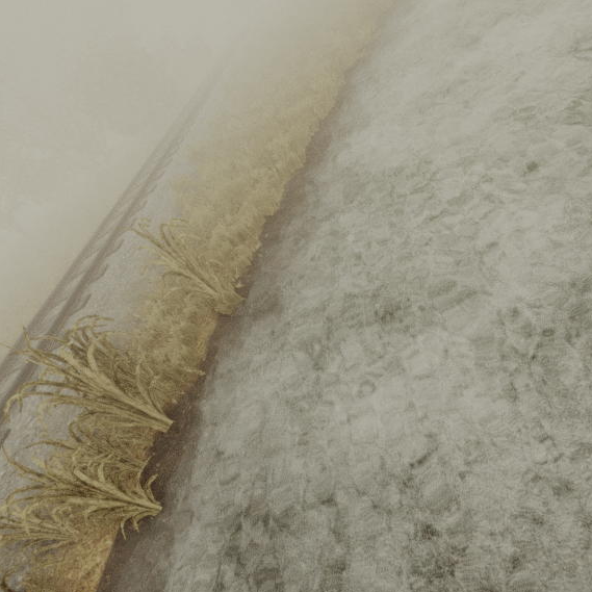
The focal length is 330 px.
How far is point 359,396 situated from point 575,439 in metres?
1.62

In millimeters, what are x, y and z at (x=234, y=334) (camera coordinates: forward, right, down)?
(4824, -888, 560)

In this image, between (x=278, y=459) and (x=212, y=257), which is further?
(x=212, y=257)

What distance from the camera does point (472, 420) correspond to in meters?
2.60

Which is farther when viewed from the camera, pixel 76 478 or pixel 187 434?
pixel 187 434

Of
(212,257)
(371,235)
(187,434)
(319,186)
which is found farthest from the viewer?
(319,186)

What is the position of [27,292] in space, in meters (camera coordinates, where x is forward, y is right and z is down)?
(12.99, -10.43, -0.12)

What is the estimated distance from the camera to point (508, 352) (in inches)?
109

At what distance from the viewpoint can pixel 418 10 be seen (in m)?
9.44

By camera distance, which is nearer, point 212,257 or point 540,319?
point 540,319

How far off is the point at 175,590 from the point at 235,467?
1102 mm

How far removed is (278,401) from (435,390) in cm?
167

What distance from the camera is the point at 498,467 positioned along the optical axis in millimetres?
2340

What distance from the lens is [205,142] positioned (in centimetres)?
1191

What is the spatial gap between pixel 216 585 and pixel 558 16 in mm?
8983

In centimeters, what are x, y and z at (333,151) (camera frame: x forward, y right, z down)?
(681, 77, -295)

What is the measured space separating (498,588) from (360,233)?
3867 millimetres

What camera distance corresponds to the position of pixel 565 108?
4.10m

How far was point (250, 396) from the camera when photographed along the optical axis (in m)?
3.97

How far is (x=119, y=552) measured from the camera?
3.53 m

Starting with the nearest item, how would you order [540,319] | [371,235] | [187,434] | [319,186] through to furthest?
[540,319], [187,434], [371,235], [319,186]

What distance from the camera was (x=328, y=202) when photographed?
5.71 metres

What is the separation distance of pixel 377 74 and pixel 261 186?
4.24 m
